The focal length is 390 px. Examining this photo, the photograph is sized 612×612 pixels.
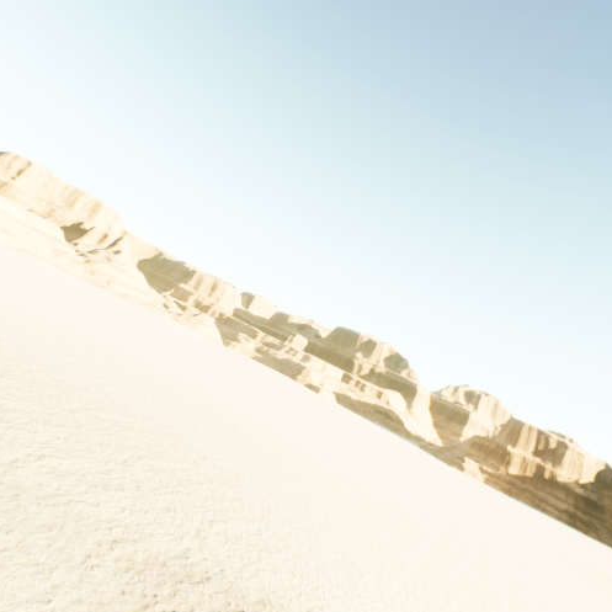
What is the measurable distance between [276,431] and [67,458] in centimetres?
2044

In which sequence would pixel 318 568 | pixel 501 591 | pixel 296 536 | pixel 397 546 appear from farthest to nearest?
1. pixel 501 591
2. pixel 397 546
3. pixel 296 536
4. pixel 318 568

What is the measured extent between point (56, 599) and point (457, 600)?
15.4m

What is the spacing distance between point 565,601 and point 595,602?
6.20m

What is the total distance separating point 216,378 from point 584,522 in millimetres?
76448

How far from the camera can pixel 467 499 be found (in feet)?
159

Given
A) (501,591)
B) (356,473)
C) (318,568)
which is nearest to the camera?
(318,568)

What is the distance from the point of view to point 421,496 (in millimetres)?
34974

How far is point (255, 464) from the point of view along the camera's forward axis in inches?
797

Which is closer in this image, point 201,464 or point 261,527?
point 261,527

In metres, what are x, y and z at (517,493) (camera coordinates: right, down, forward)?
(40.44, 35.65, 80.40)

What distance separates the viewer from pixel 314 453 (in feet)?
98.6

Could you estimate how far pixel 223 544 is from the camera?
38.2ft

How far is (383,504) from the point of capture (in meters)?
25.7

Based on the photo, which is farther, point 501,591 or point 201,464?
point 501,591

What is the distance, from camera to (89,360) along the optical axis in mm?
23512

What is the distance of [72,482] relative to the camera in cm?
1069

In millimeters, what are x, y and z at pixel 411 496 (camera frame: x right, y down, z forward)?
(8260, 14957, 32756)

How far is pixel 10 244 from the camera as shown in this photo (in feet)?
246

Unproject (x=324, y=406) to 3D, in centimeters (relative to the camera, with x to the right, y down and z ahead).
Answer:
(323, 1864, 7550)

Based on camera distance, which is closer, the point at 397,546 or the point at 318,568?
the point at 318,568

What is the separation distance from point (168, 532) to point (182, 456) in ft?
19.2

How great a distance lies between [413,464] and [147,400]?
4383cm
